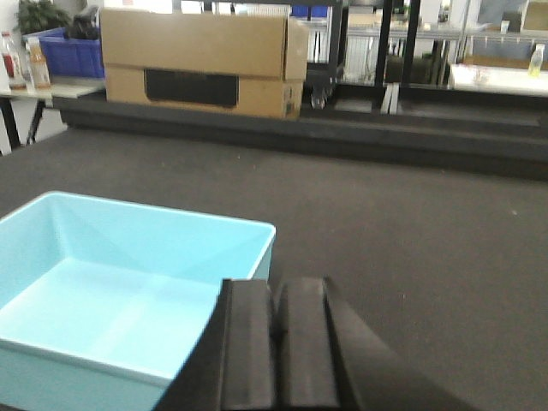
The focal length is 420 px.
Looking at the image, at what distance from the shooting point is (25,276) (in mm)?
549

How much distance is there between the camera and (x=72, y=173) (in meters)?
0.896

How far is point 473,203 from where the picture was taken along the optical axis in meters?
0.793

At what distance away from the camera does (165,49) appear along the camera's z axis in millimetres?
1025

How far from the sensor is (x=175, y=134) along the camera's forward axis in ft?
3.579

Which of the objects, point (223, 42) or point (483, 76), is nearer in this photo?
point (223, 42)

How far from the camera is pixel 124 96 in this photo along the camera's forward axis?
109.8 cm

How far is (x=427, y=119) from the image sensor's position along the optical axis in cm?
114.5

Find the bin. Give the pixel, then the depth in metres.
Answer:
(120, 300), 0.535 metres

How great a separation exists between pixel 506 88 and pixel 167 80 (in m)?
1.571

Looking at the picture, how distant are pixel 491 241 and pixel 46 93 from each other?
5.260ft

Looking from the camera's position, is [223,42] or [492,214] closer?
[492,214]

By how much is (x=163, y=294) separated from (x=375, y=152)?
60.8 cm

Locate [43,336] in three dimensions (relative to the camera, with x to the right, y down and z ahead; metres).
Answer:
(-0.259, 0.163, 0.480)

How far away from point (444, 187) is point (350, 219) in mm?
248

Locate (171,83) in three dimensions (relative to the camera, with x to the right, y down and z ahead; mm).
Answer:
(-253, -270, 1056)

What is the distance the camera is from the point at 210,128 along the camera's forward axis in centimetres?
105.7

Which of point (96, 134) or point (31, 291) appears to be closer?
point (31, 291)
